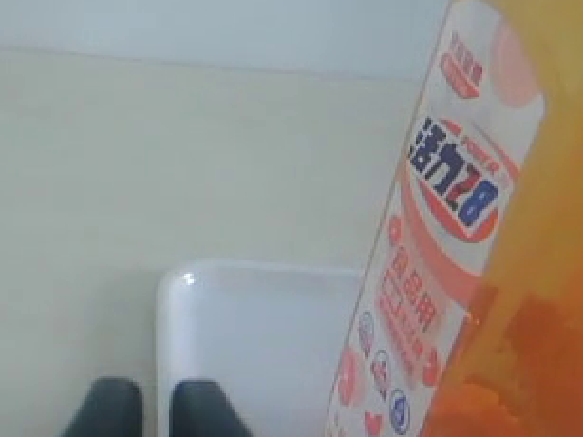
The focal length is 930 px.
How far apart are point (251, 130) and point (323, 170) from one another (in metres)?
0.064

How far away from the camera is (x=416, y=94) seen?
0.705m

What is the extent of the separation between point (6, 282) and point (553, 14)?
296 mm

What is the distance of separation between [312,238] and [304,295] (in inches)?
2.18

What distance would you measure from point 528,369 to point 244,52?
1.571ft

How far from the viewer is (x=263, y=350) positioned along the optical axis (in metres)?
0.421

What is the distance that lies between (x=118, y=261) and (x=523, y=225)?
27.3cm

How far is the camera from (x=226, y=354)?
1.364ft

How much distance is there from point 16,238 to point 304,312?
0.497 feet

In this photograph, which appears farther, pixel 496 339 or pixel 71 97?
pixel 71 97

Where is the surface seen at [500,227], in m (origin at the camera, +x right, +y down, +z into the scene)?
(0.050, 0.002, 0.237)

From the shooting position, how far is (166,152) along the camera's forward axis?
57.1cm

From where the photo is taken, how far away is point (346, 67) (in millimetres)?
712

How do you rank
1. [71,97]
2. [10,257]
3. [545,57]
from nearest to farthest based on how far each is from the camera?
[545,57] → [10,257] → [71,97]

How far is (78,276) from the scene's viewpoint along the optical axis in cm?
44.8

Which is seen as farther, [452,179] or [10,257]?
[10,257]

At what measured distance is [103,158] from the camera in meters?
0.554

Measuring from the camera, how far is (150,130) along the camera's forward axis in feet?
1.953

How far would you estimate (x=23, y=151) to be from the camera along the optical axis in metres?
0.545

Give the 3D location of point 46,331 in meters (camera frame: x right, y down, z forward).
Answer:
(-0.109, 0.051, 0.408)

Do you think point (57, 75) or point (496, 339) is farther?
point (57, 75)

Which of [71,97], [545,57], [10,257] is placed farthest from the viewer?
[71,97]

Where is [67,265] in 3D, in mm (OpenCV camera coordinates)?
(-111, 23, 454)
